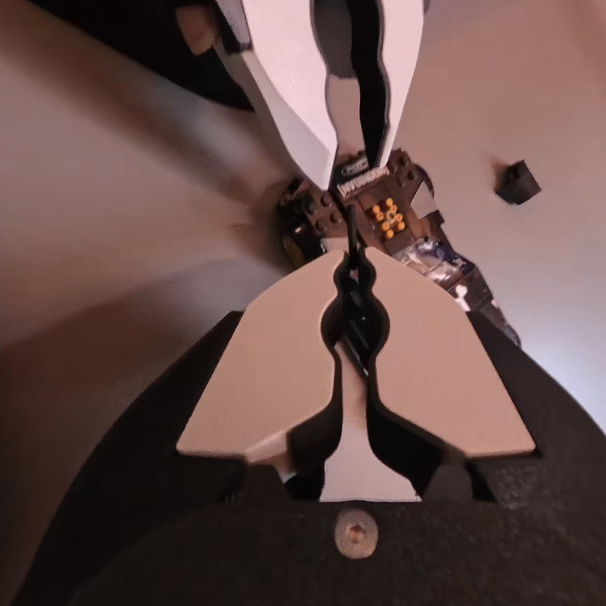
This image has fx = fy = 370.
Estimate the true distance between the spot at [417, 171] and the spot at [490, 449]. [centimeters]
14.4 centimeters.

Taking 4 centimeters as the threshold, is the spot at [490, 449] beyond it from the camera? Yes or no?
Yes.

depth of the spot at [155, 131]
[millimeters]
172 millimeters.

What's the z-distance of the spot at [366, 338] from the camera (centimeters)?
17.0 centimeters.

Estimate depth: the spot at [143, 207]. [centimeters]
16.9 centimeters.

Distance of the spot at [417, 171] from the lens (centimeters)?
17.1 centimeters.

